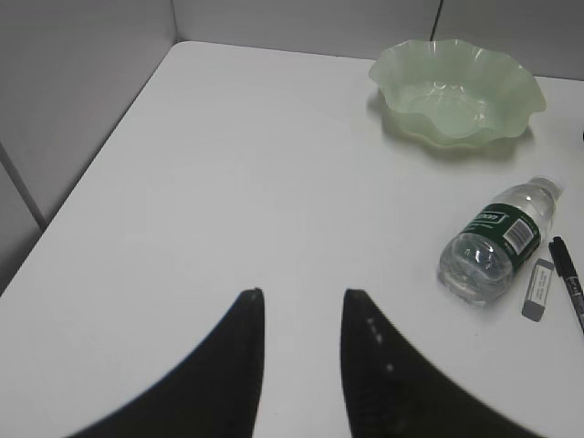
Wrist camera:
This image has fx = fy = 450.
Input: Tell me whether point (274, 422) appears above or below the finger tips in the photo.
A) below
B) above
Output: A
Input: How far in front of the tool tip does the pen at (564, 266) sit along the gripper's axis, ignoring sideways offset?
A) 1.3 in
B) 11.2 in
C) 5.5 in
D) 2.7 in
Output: B
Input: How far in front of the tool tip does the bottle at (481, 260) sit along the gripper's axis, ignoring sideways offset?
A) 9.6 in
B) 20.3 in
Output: A
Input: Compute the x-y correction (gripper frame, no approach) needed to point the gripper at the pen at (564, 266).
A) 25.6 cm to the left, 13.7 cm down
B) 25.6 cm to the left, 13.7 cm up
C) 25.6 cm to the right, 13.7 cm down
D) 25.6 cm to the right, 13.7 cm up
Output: C
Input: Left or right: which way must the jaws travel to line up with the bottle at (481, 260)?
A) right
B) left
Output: A
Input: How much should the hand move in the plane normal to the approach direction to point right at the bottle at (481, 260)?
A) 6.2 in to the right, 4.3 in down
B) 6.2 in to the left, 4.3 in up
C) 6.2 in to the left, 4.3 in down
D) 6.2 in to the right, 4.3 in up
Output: A
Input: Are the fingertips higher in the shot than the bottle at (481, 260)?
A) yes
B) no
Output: B
